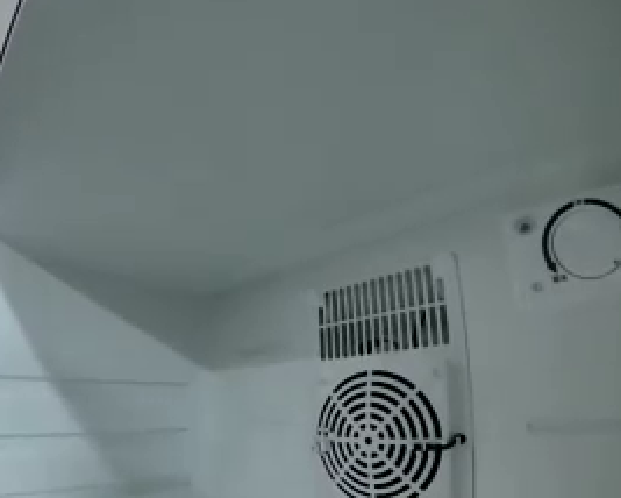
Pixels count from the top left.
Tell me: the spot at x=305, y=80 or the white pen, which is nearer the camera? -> white pen not found
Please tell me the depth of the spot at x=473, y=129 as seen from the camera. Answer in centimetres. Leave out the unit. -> 14.9
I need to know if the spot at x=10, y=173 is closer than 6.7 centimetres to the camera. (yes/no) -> no
